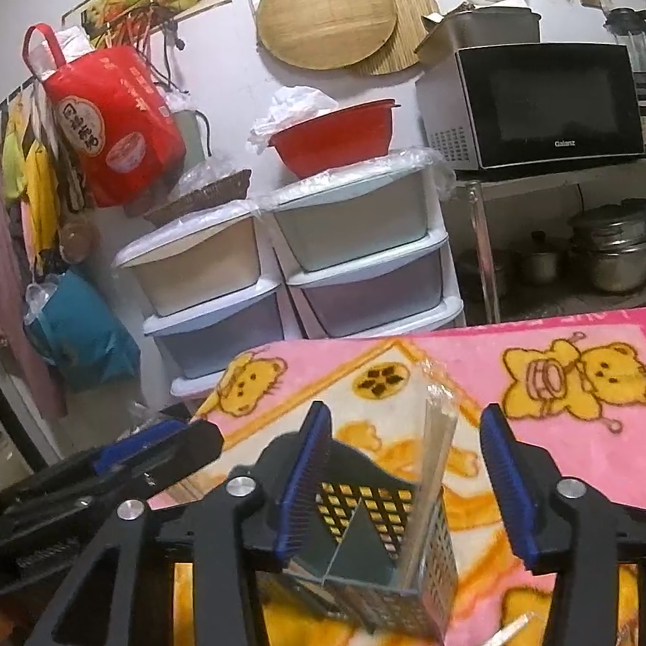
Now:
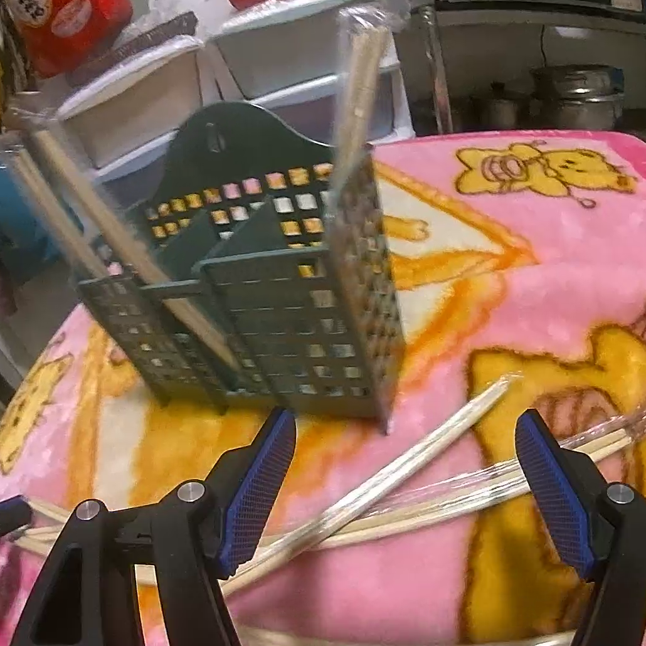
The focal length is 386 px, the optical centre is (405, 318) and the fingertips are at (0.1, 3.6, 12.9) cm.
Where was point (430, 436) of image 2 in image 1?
out of view
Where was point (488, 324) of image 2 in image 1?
[521, 566]
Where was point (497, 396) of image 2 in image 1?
[521, 625]
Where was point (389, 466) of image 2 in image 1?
out of view
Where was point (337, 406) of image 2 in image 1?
[410, 631]
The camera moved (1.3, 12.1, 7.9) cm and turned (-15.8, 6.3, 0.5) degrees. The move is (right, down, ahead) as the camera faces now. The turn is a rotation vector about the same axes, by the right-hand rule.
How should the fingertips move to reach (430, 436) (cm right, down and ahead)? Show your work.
Same point in image 1: out of view, so can't triangulate
Estimated depth ≈ 17.9 cm
Right of the camera ≈ 1.2 cm
Down from the camera ≈ 5.7 cm
From the fingertips = (right, down, depth) - fingertips = (1.2, 5.7, 17.9) - (0.1, 3.6, 12.9) = (1.1, 2.1, 5.0) cm
Is that point where the fingertips would close? no
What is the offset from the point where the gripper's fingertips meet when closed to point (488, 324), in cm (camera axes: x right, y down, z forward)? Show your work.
Same point in image 1: (521, 566)
Lens distortion: too large to triangulate
Estimated depth ≈ 23.3 cm
Right of the camera = (x - centre x) × depth / focal length = (488 - 405) × 23.3 / 386 = 5.0 cm
Down from the camera = (y - centre y) × depth / focal length = (324 - 318) × 23.3 / 386 = 0.4 cm
From the fingertips = (right, down, depth) - fingertips = (5.0, 0.4, 23.3) - (0.1, 3.6, 12.9) = (4.9, -3.2, 10.4) cm
Is that point where the fingertips would close? no
